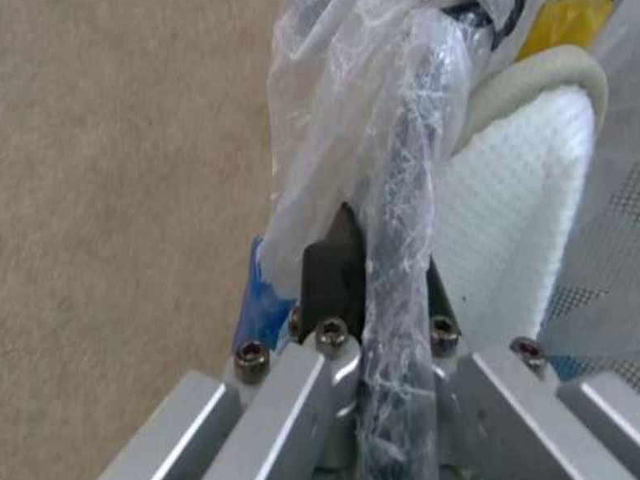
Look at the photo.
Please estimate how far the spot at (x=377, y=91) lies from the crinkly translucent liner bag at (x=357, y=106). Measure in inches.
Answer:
0.3 in
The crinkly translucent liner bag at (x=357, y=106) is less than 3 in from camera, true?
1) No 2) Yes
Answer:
1
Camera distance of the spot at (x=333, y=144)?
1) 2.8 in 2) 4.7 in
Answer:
2
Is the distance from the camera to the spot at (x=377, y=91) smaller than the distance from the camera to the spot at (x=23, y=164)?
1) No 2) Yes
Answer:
2
